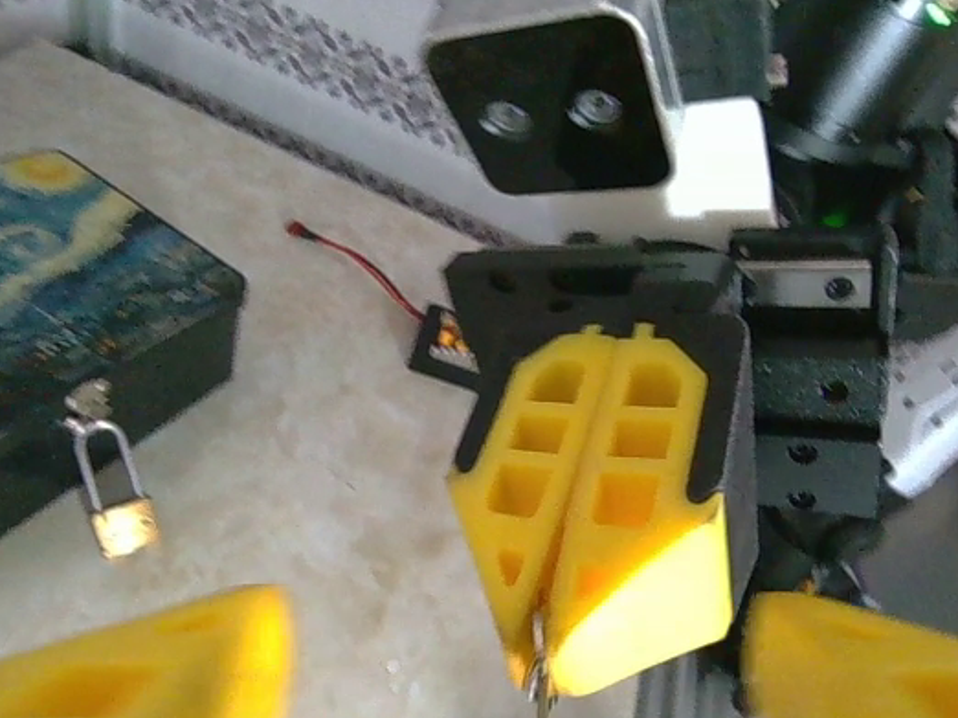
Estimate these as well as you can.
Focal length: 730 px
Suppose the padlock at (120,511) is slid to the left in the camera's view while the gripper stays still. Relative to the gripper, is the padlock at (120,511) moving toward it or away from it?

Away from it.

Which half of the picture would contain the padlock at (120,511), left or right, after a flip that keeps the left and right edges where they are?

Left.

